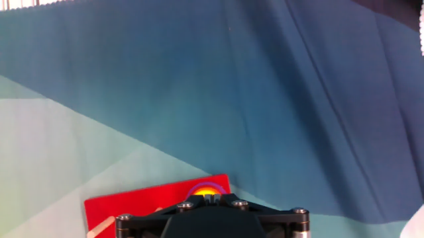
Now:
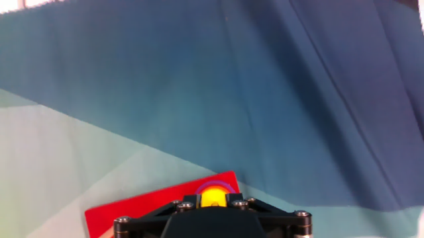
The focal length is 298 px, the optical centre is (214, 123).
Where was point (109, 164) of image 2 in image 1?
[109, 159]
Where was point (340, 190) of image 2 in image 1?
[327, 199]
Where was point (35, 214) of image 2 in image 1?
[37, 201]
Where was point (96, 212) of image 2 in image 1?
[95, 202]
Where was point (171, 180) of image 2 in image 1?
[167, 178]
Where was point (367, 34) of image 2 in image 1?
[365, 50]
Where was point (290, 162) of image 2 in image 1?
[281, 169]
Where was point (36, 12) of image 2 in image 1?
[48, 9]
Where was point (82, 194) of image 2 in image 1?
[82, 186]
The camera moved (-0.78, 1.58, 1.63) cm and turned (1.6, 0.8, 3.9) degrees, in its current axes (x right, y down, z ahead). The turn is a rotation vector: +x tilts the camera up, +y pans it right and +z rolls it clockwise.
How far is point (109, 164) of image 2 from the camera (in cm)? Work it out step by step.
Match in image 1: (109, 159)
Lens distortion: small
Without the rotation = (109, 159) rotated by (-1.6, -0.8, -3.9) degrees = (107, 175)
Disparity in y = 175 - 164 = 11 px
Pixels from centre = 175 - 123 = 52 px
Depth = (focal length * move down - pixels from centre * move ahead) / disparity = (298 * 1.58 - 52 * 1.63) / 11 = (470.84 - 84.76) / 11 = 386.08 / 11 = 35.1 cm
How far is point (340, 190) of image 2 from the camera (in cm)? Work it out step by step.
Match in image 1: (327, 199)
Lens distortion: small
Without the rotation = (327, 199) rotated by (-1.6, -0.8, -3.9) degrees = (328, 200)
Disparity in x = 328 - 340 = -12 px
Pixels from centre = 328 - 214 = 114 px
Depth = (focal length * move right - pixels from centre * move ahead) / disparity = (298 * (-0.78) - 114 * 1.63) / (-12) = (-232.44 - 185.82) / (-12) = -418.26 / (-12) = 34.9 cm
